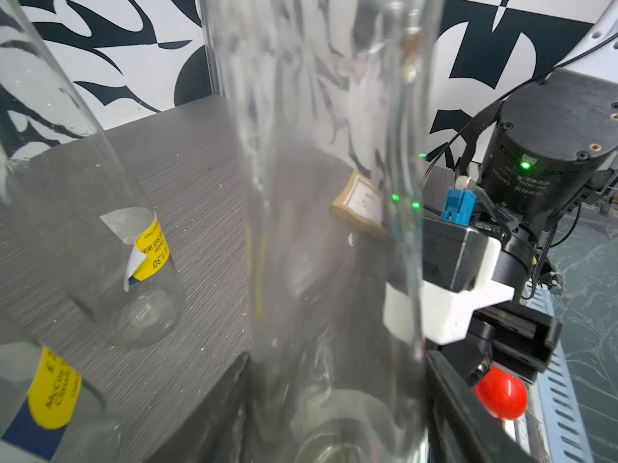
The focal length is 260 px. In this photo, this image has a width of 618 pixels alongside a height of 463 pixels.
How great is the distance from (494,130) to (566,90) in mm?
42

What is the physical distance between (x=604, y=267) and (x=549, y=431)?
12.76 inches

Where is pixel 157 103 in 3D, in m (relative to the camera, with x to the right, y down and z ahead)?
(-0.372, -0.299, 0.679)

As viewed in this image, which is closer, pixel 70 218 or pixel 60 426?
pixel 60 426

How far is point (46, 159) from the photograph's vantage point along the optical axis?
165mm

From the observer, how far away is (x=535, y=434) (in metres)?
0.231

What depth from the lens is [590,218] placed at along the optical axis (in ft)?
1.563

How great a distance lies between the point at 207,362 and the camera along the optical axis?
269 mm

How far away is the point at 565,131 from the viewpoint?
0.384 ft

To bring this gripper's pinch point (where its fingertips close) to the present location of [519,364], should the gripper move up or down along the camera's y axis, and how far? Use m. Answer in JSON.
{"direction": "down", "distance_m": 0.034}

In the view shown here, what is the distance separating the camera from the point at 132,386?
0.831ft

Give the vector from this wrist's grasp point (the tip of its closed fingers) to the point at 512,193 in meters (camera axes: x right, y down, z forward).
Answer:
(0.114, -0.069, 0.049)

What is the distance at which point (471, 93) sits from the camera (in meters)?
0.538

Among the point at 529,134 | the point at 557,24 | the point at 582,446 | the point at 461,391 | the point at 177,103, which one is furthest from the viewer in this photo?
the point at 177,103

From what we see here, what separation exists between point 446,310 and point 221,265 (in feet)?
0.990

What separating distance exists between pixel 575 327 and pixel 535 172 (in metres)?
0.326

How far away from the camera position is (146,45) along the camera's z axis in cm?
61.6

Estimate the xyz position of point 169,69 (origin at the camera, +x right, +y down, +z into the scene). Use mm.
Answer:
(-346, -383, 679)

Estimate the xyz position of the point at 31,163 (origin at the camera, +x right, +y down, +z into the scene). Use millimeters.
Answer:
(-154, -36, 161)

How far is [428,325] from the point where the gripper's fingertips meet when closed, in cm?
4.1

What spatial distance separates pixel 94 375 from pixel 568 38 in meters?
0.833

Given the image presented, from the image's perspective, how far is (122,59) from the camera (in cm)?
58.6

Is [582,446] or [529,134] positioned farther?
[582,446]

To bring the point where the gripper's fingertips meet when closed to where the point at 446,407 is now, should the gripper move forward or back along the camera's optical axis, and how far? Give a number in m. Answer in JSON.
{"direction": "back", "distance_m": 0.024}

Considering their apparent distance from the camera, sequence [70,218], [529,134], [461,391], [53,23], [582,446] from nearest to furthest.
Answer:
[461,391] → [529,134] → [70,218] → [582,446] → [53,23]

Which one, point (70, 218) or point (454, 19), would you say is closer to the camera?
point (70, 218)

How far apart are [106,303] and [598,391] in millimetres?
484
